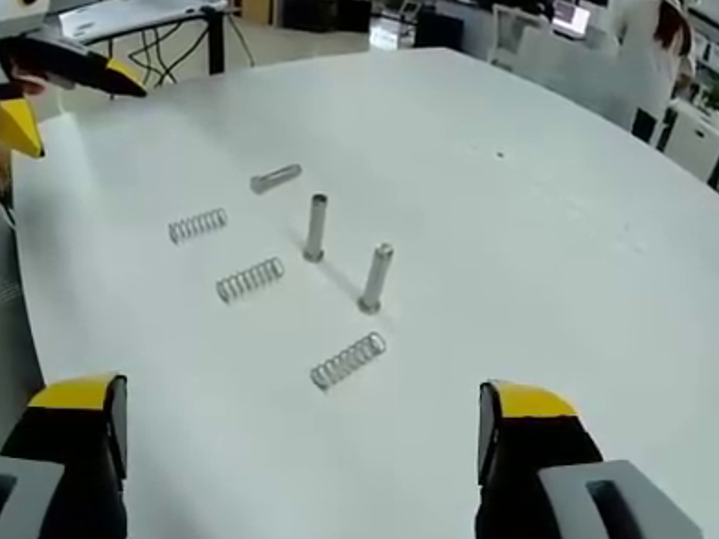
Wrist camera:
Check the photo: how much farther is the spot at (445,0) than the spot at (205,523)?

364.8 cm.

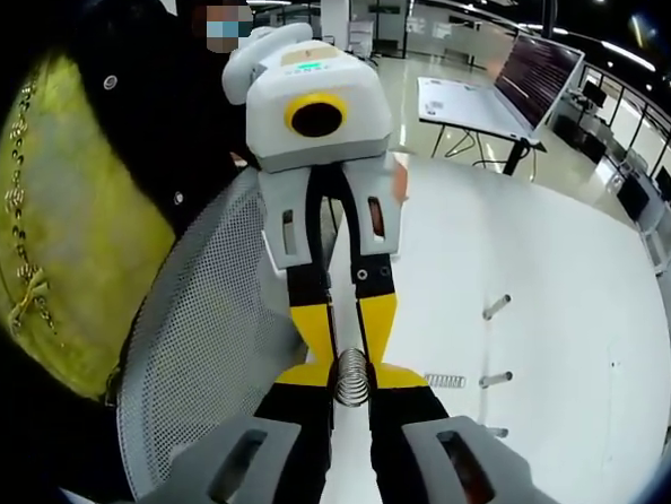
Check the photo: how much farther is the spot at (475,258) than the spot at (303,323)?

21.4 cm.

